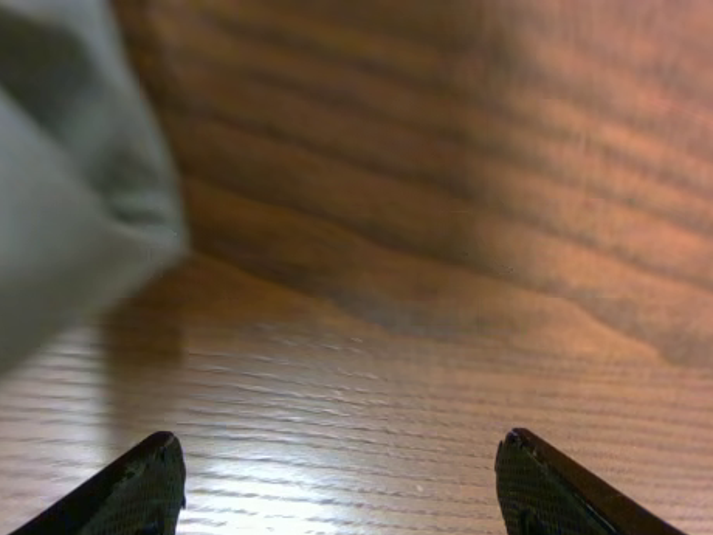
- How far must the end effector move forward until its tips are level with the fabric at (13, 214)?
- 0.028 m ahead.
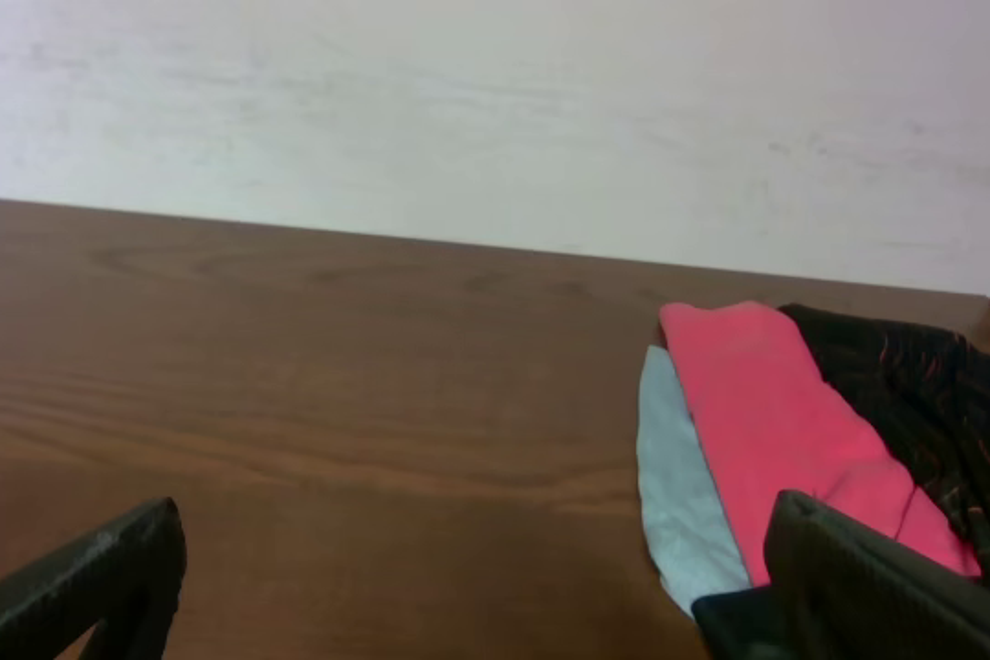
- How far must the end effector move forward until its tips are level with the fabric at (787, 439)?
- 0.232 m ahead.
